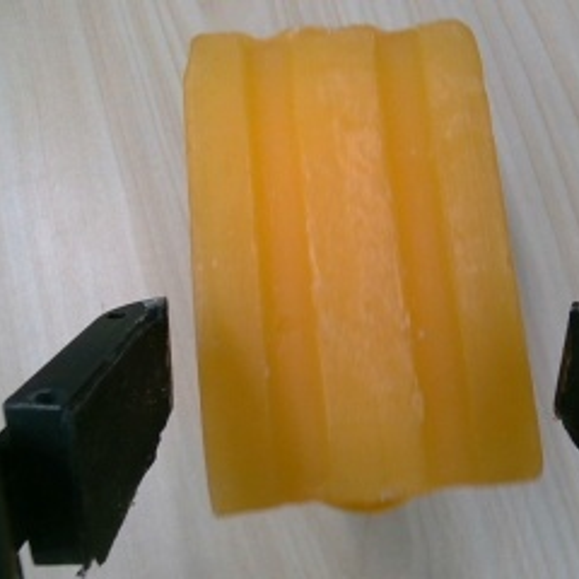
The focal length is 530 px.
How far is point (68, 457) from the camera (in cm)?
6.4
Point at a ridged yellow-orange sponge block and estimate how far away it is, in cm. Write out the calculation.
Pixel: (367, 396)
Opposite edges: (339, 31), (377, 508)
Size in the image = sqrt((377 - 339)**2 + (508 - 31)**2) = 479 px
Real size ~ 10.6 cm
Distance = focal length * real size / size in the image = 530 * 10.6 / 479 = 11.7 cm
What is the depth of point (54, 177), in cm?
20.3
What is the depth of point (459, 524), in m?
0.19
